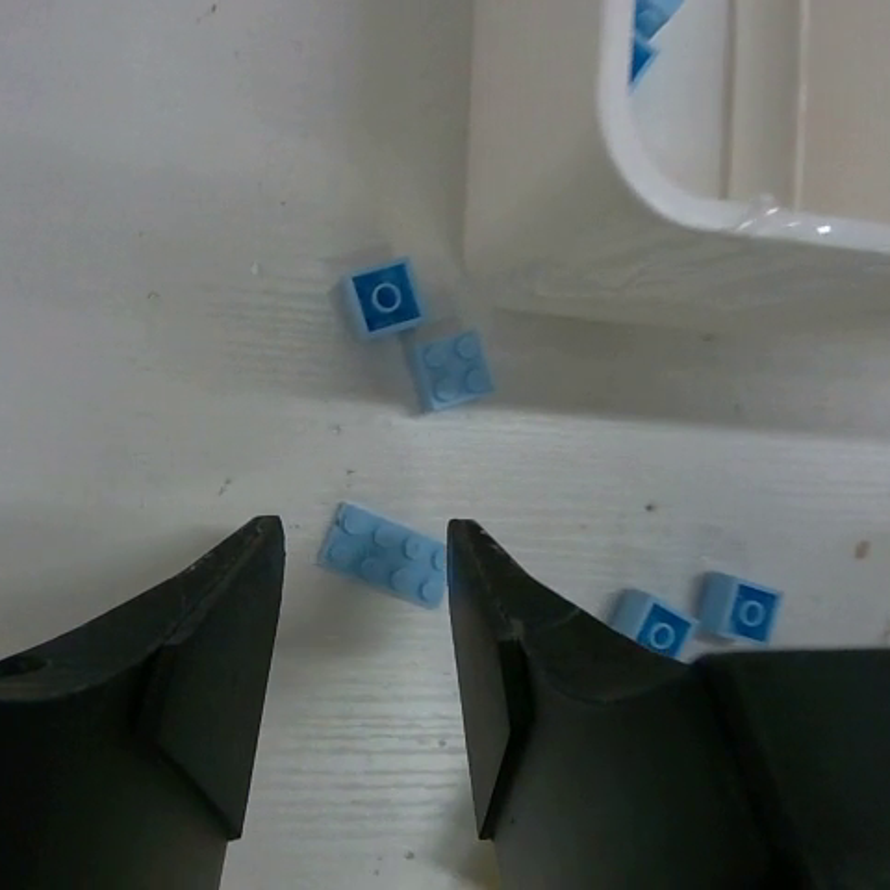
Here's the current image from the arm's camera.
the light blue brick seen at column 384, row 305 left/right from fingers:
0.002 metres right
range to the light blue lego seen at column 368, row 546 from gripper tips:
0.024 metres
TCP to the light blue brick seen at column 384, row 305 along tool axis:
0.051 metres
